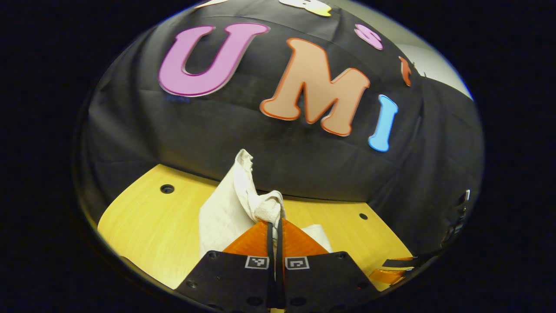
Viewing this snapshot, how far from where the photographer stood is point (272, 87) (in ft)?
1.016

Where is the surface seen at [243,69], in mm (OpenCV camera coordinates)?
(-85, -253, 273)

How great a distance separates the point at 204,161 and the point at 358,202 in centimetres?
77.7

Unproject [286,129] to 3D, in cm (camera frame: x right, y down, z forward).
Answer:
(2.6, -9.4, 37.8)

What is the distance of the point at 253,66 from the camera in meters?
0.271

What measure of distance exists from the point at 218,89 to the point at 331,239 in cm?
61.3

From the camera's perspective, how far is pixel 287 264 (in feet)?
0.184

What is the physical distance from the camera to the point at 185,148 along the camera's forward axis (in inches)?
14.70

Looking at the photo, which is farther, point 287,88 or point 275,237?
point 287,88

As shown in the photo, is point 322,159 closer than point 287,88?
No

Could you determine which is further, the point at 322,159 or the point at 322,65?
the point at 322,159

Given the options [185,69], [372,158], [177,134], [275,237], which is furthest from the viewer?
[372,158]

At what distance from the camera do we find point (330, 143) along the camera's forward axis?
41.7 centimetres

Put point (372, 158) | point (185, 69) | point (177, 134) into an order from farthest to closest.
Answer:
point (372, 158)
point (177, 134)
point (185, 69)

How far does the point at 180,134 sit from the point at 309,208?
1.805ft

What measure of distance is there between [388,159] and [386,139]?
4.99 inches

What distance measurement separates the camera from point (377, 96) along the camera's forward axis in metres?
0.340

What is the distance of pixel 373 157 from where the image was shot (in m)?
0.474

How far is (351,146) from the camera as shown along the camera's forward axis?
0.433 meters

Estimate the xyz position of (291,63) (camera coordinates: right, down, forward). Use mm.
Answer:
(35, -270, 270)

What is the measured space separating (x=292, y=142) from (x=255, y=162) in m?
0.131

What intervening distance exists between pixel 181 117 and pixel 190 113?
0.113ft

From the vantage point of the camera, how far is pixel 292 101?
0.333 metres
